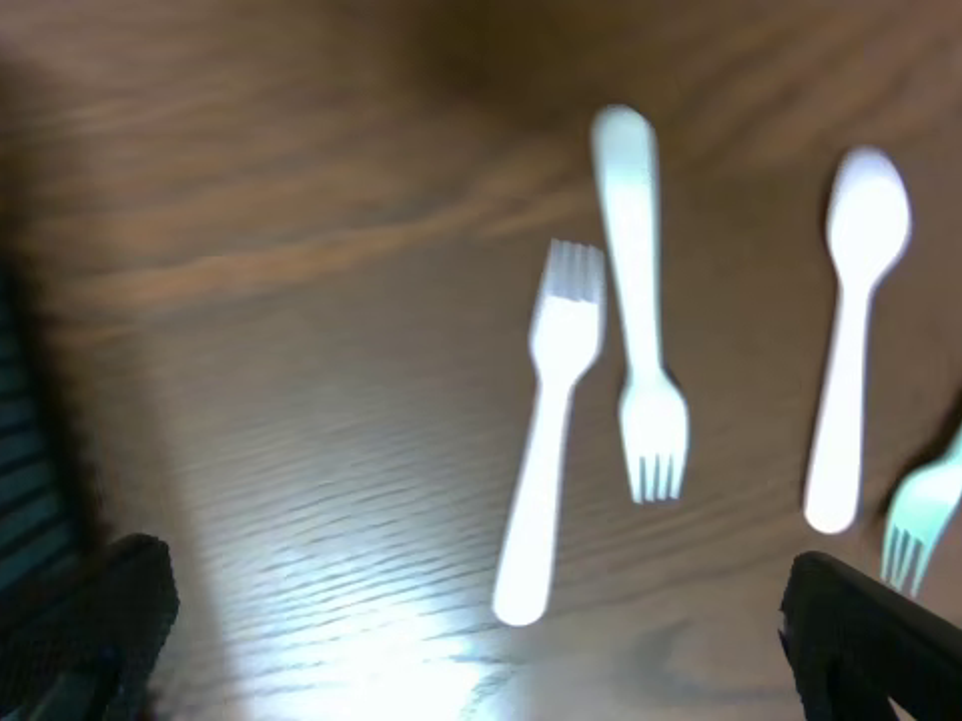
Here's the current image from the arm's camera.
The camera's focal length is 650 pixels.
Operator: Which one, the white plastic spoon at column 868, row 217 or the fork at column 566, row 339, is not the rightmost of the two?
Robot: The fork
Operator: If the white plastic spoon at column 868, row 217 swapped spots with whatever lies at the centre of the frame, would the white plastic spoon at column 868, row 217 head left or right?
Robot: Left
